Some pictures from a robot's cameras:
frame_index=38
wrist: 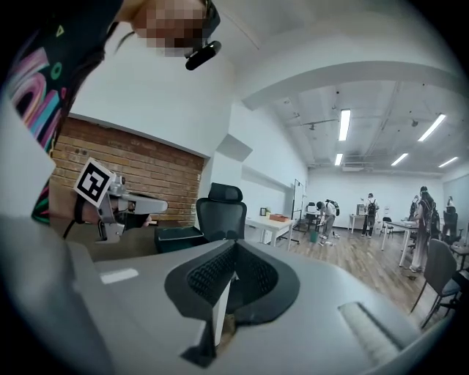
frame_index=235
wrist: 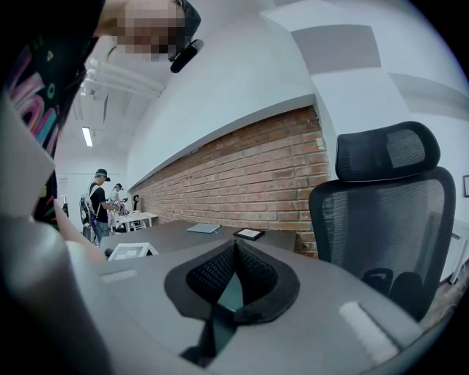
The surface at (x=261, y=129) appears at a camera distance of 0.62 meters.
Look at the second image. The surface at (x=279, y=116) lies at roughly 0.56 meters from the camera.
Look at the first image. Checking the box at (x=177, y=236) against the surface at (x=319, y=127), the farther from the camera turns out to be the surface at (x=319, y=127).
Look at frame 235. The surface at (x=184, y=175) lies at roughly 1.09 meters from the camera.
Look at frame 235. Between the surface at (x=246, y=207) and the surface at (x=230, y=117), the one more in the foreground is the surface at (x=230, y=117).
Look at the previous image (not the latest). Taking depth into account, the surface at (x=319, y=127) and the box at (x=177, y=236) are 3.38 meters apart.
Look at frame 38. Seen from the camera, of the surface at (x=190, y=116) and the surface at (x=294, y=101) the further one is the surface at (x=294, y=101).
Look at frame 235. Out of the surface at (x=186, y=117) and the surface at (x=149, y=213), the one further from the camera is the surface at (x=149, y=213).
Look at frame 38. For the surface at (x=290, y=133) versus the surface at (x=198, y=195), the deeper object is the surface at (x=290, y=133).
